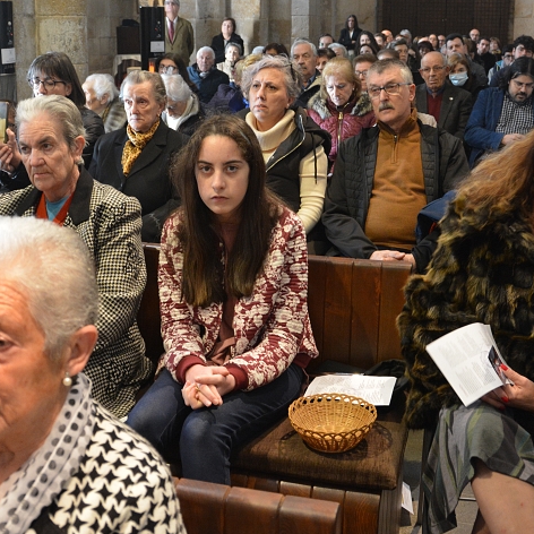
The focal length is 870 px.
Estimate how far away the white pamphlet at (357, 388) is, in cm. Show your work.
Edges: (308, 386), (393, 391)
True span ≈ 30.7 cm
Span in the image = √((393 - 308)² + (391 - 386)²) = 85 px
Depth = focal length × true span / span in the image = 870 × 30.7 / 85 = 314.2 cm
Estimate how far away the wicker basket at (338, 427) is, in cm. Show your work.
Edges: (288, 415), (377, 415)
True span ≈ 28.6 cm
Span in the image = 377 - 288 = 89 px
Depth = focal length × true span / span in the image = 870 × 28.6 / 89 = 279.6 cm
